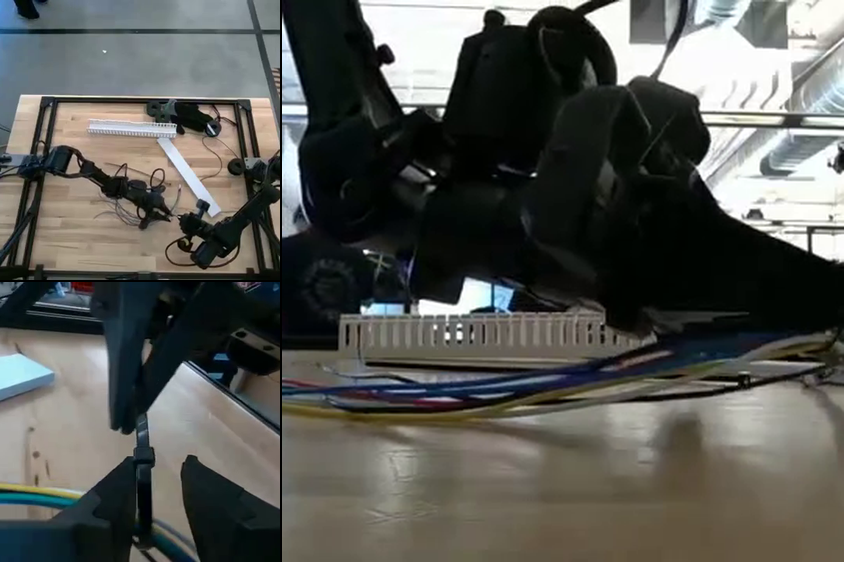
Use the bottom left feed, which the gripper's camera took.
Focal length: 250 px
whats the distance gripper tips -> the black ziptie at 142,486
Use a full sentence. The black ziptie at 142,486 lies roughly 0.8 inches from the fingertips.
